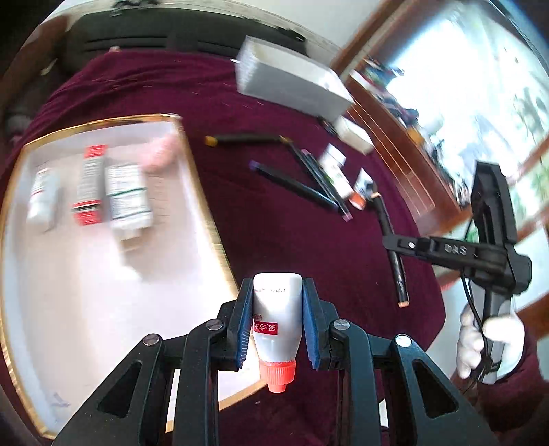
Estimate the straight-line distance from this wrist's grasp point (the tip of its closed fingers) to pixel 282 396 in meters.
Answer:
0.134

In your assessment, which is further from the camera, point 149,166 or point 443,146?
point 443,146

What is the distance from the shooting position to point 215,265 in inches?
8.05

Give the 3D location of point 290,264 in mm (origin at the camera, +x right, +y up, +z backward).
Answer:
(18, -39, -251)

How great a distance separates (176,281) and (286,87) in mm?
447

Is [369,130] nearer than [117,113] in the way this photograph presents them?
No

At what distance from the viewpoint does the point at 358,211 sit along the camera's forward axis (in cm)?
38.0

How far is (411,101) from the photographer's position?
0.955m

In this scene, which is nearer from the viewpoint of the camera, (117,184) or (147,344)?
(147,344)

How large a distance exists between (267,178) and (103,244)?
0.764 feet

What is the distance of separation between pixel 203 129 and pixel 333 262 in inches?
11.15

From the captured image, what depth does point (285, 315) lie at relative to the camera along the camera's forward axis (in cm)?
10.0

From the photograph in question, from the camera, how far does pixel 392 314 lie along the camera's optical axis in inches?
11.67

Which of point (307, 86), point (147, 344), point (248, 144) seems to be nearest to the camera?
point (147, 344)

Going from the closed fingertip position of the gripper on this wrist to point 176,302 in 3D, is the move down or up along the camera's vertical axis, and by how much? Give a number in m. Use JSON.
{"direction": "down", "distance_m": 0.029}

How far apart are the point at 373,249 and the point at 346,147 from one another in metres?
0.305

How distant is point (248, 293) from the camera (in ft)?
0.333

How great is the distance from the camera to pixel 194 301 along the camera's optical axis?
177mm

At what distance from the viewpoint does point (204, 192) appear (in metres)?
0.241

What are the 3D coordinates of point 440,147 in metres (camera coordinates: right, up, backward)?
(0.915, 0.472, -0.836)

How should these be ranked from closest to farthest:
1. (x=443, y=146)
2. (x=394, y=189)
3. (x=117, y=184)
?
1. (x=117, y=184)
2. (x=394, y=189)
3. (x=443, y=146)

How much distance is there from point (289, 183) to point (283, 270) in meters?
0.136

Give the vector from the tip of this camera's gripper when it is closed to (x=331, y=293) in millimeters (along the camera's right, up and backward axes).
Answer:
(71, -45, -127)

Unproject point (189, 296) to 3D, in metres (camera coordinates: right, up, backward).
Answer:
(-0.080, -0.060, -0.177)

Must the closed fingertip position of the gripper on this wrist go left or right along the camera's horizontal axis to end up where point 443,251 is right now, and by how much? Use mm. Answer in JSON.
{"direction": "right", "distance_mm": 153}

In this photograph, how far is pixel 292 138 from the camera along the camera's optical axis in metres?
0.398

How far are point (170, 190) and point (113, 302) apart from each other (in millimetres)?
137
